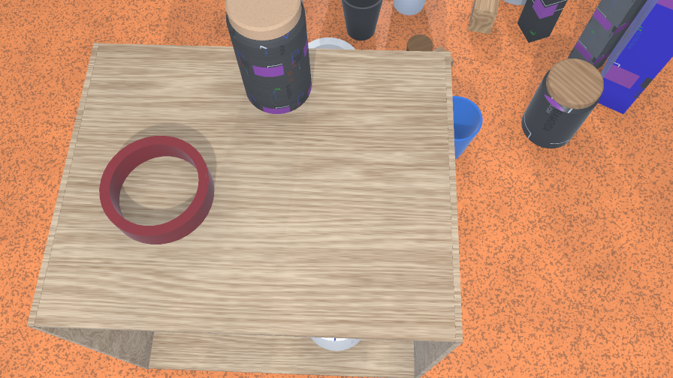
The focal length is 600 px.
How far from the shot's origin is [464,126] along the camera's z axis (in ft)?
2.881

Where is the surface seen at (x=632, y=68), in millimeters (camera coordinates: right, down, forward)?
(412, -168, 836)

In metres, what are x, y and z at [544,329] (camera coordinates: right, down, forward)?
(0.277, 0.187, 0.798)

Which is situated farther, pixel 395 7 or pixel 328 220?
pixel 395 7

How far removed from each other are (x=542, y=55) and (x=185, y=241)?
2.277 ft

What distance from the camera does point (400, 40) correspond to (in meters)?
0.980

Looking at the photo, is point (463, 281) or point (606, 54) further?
point (606, 54)

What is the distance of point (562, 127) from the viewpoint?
2.736 feet

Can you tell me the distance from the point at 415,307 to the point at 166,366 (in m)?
0.426

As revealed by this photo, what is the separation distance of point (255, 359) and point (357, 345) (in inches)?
5.26

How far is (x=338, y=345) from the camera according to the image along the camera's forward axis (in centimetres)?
73.5

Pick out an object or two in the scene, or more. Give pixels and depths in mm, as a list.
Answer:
- block (483,16): 947 mm
- jar (562,103): 792 mm

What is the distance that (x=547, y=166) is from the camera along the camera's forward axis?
0.890 meters

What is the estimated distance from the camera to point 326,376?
77.8 cm

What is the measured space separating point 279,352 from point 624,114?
629mm

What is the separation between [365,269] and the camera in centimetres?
50.7

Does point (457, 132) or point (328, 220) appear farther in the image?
point (457, 132)

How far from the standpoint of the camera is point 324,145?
55.3 centimetres
